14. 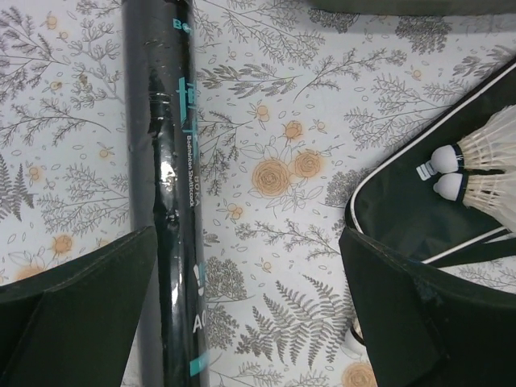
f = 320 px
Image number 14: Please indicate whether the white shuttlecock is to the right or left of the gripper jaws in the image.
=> Right.
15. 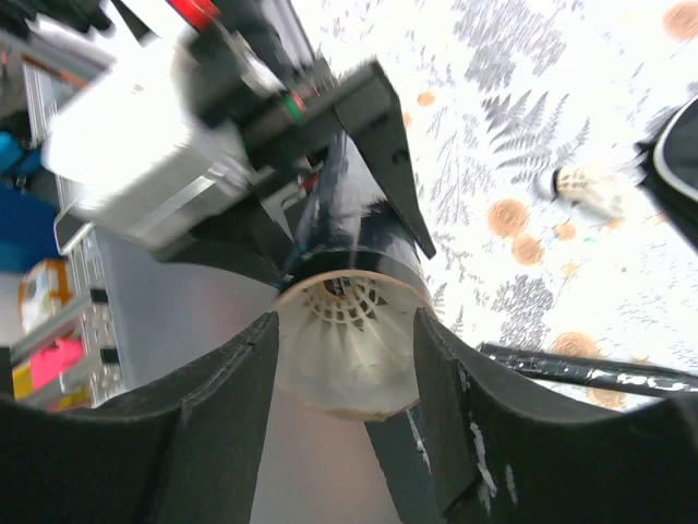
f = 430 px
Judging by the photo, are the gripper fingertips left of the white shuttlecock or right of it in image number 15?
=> Left.
